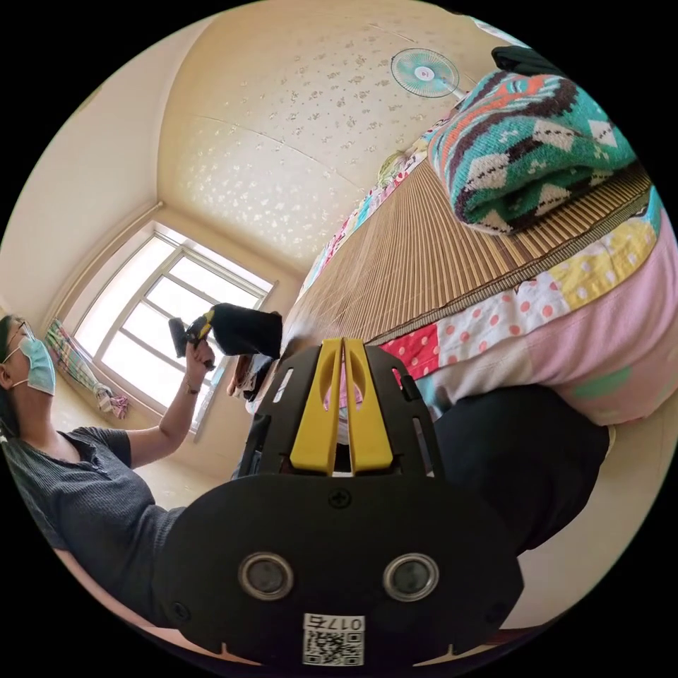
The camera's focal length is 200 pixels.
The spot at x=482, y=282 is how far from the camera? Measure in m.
0.17 meters
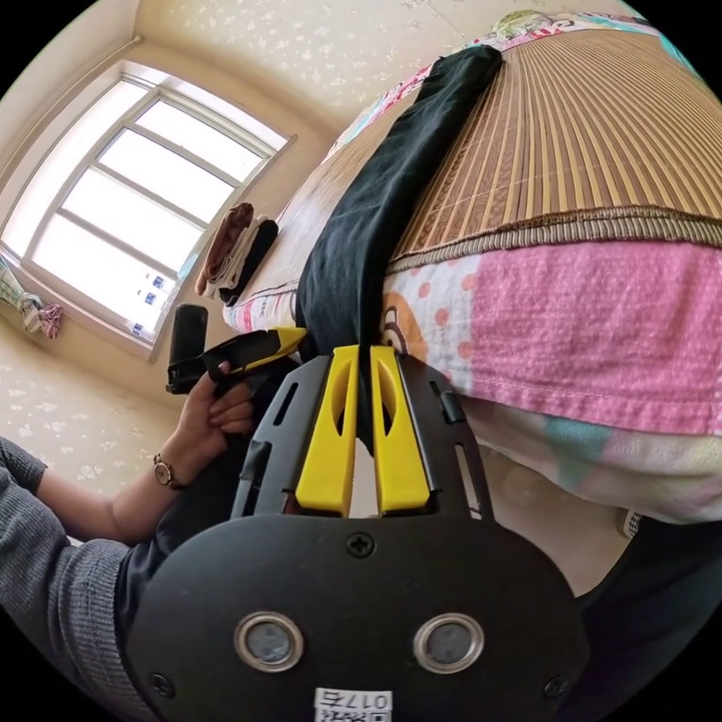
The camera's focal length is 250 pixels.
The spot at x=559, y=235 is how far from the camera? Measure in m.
0.07 meters
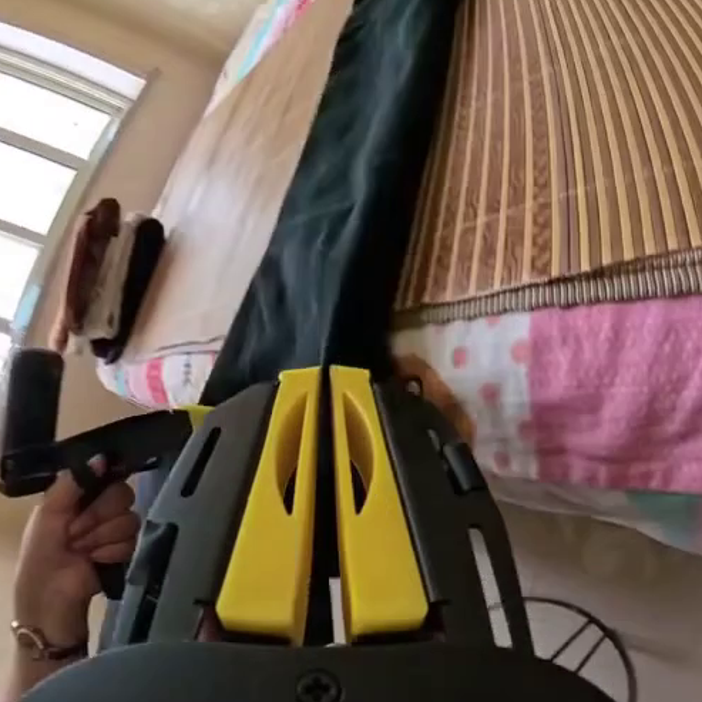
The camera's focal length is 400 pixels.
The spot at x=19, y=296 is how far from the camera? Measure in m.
1.35 meters
